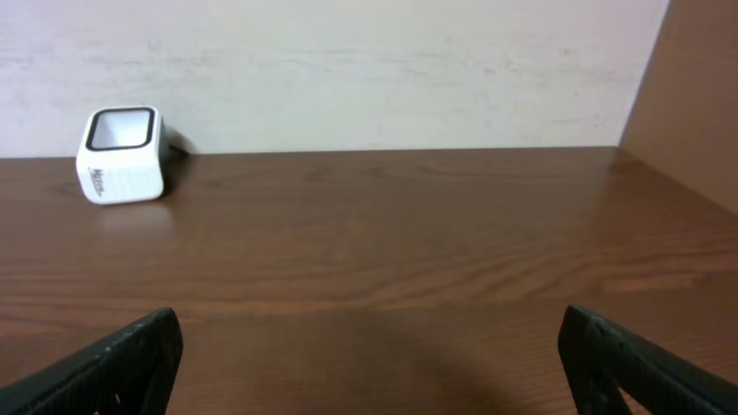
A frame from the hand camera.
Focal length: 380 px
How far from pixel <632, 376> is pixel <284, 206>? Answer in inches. 16 inches
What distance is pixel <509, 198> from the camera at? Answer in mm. 486 millimeters
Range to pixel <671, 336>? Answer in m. 0.30 meters
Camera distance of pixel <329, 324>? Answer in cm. 30 centimeters
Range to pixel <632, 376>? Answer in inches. 3 inches
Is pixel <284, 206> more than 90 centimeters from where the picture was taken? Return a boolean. False
